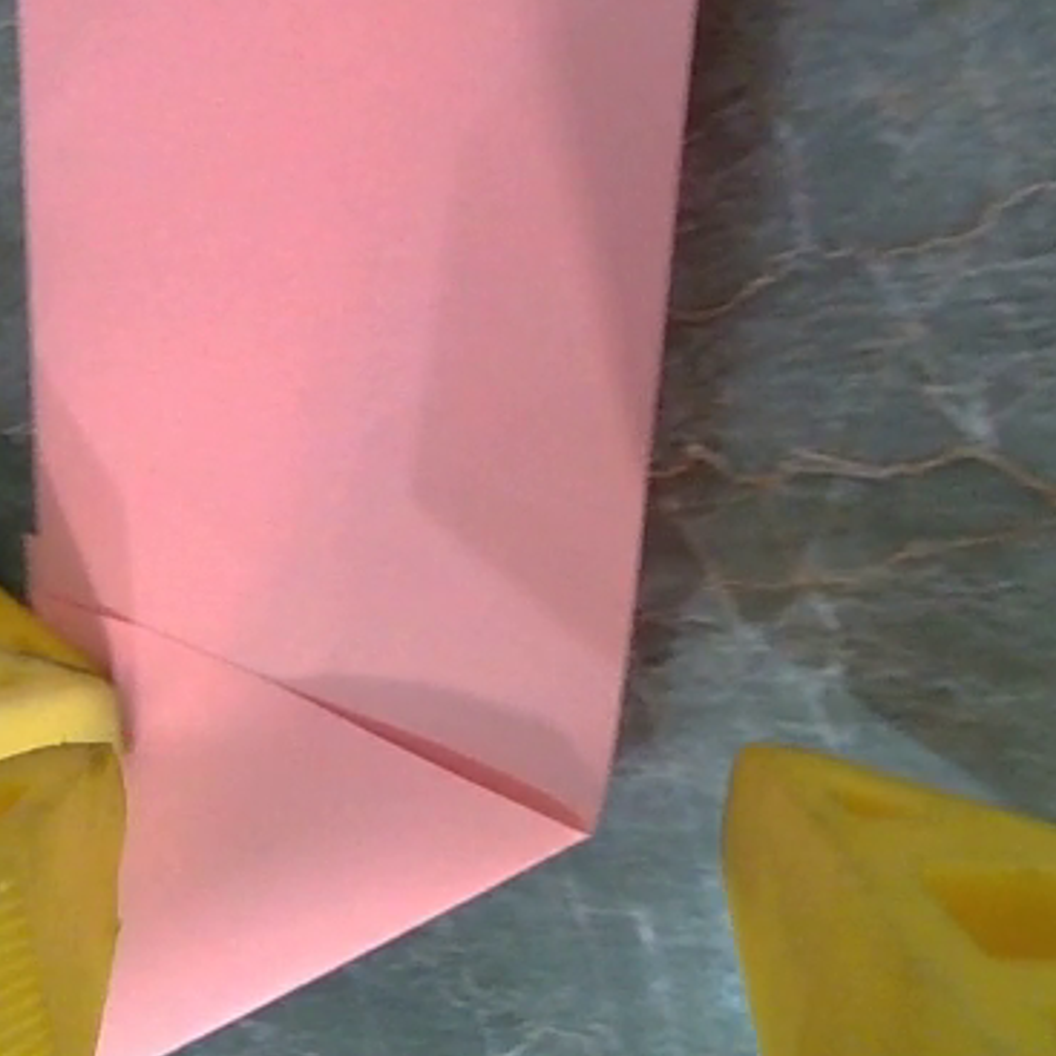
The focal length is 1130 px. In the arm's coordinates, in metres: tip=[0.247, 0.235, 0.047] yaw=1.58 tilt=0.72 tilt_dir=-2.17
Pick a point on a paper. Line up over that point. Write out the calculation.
Paper: at (358, 47)
Going straight down, the gripper lands at: (602, 691)
Offset right in the picture ≈ -0.029 m
Offset up in the picture ≈ 0.070 m
Picture right, in the arm's axes = (cos(yaw), sin(yaw)) = (cos(1.58), sin(1.58)) = (-0.009, 1.000)
Picture up, in the arm's axes = (-sin(yaw), cos(yaw)) = (-1.000, -0.009)
Move = offset right · picture right + offset up · picture up = -0.029 · (-0.009, 1.000) + 0.070 · (-1.000, -0.009) = (-0.070, -0.030) m
New position = tip + move = (0.247, 0.235) + (-0.070, -0.030) = (0.177, 0.205) m
Length of the move = √((-0.070)² + (-0.030)²) = 0.076 m
Lined up before the move (within 0.02 m)? 0.076 ≥ 0.02, so no
